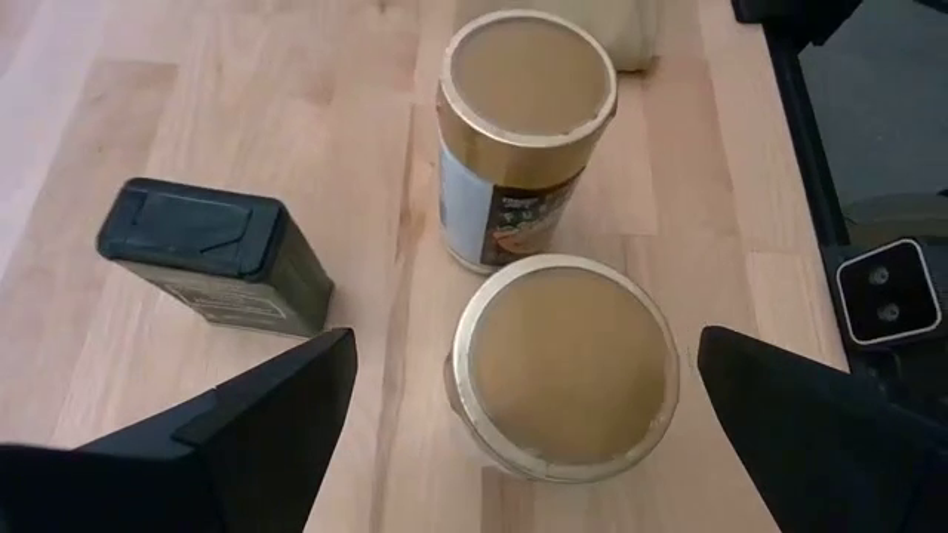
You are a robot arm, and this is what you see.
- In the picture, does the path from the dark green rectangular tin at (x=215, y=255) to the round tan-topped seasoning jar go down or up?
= down
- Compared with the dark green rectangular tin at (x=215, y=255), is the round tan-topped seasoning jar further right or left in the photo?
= right
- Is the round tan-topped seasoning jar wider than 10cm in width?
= no
